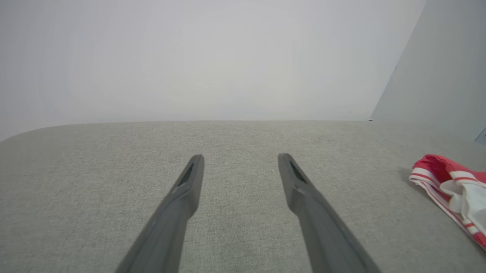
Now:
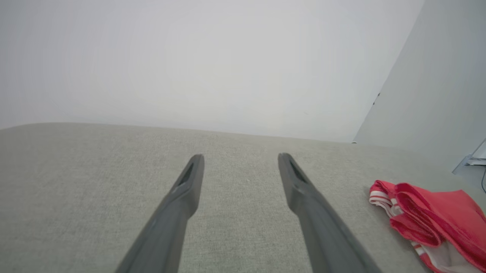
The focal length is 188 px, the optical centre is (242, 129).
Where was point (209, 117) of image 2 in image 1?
[218, 106]
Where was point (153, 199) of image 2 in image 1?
hidden
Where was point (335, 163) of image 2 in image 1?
[362, 144]
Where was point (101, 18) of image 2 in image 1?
[94, 9]
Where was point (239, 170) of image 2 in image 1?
[261, 160]
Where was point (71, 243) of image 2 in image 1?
[92, 257]
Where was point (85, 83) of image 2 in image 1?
[87, 82]
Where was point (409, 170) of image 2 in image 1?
[439, 145]
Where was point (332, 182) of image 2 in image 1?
[362, 164]
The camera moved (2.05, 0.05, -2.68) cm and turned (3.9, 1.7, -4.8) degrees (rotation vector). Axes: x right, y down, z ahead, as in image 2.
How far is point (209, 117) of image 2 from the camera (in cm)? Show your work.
Same point in image 1: (218, 106)
Lens distortion: small
Corrected for the turn = (218, 106) rotated by (-3.9, -1.7, 4.8) degrees = (214, 117)
Shift in x = 214 - 209 = 5 px, too small to triangulate
Depth by eye ≈ 60.0 cm
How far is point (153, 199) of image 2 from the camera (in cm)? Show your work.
Same point in image 1: hidden, so can't triangulate
Depth by eye ≈ 23.0 cm
